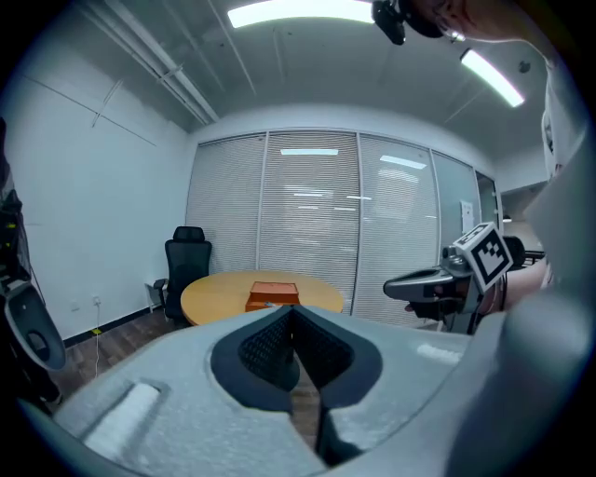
Operator: does the box seen at x=273, y=293 sit further than 1 metre away from the lens
Robot: Nope
Operator: Let me know whether the spot at pixel x=392, y=129 is farther from the camera than 3 metres.
Robot: Nope
Operator: How far away from the viewer does the spot at pixel x=246, y=129 sit, in m? Roughly is fine. Digits only.
Robot: 1.5
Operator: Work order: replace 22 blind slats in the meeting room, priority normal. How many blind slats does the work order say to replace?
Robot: 22 slats
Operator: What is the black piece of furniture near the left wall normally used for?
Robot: Sitting on.
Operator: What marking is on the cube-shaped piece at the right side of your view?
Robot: It has a black-and-white square pattern like a fiducial marker.
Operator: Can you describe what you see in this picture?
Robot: A gripper points toward a round wooden table with a reddish-brown box on it, in an office room with a black chair and glass panels with blinds, while part of a person and another device appear on the right.
